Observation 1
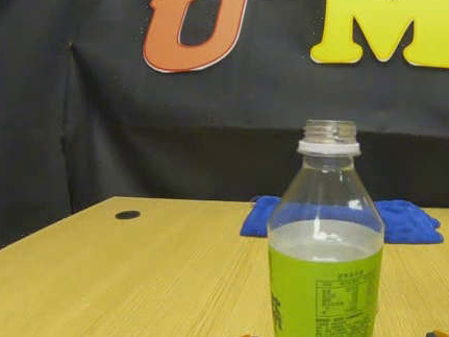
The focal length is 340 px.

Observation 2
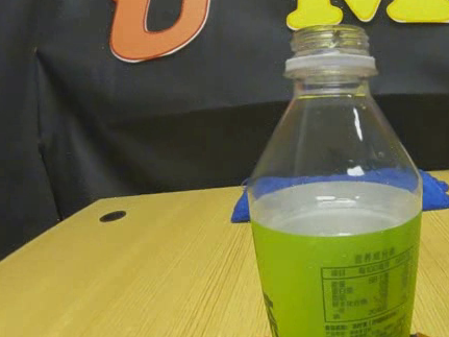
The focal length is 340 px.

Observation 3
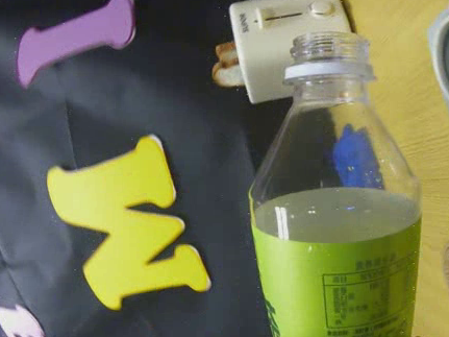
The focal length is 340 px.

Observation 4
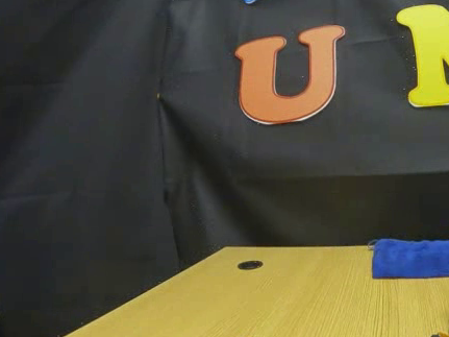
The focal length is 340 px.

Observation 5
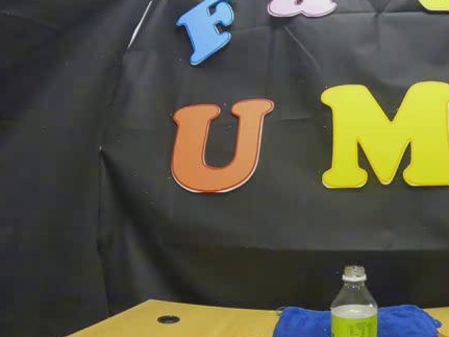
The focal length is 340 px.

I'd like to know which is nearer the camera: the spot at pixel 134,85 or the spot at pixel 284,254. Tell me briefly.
Looks like the spot at pixel 284,254.
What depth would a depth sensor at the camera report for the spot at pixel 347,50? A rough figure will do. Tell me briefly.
I'd estimate 825 mm.
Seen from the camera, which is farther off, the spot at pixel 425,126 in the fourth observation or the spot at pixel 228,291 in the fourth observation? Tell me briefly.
The spot at pixel 425,126 in the fourth observation, by depth.
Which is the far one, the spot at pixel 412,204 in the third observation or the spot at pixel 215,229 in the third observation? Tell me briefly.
The spot at pixel 215,229 in the third observation is more distant.
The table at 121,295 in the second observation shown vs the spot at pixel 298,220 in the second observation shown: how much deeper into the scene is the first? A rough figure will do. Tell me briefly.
Just about 219 mm.
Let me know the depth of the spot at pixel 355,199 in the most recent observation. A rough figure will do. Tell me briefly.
Estimated at 712 mm.
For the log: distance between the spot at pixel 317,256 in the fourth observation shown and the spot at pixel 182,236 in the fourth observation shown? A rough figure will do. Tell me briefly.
Best guess: 400 mm.
